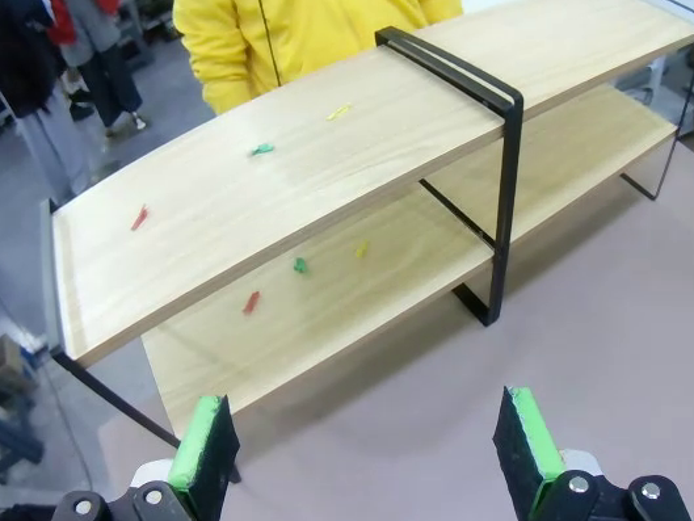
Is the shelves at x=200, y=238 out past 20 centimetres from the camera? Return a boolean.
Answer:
true
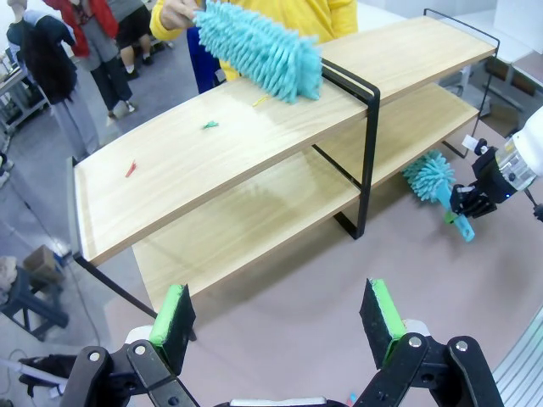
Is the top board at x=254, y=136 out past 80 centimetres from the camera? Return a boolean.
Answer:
false
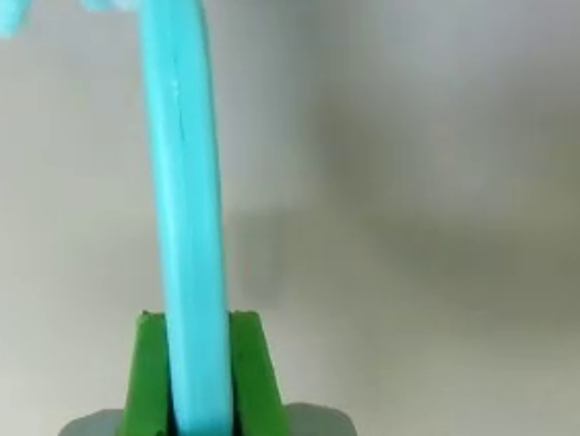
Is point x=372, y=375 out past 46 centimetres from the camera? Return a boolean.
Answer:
false
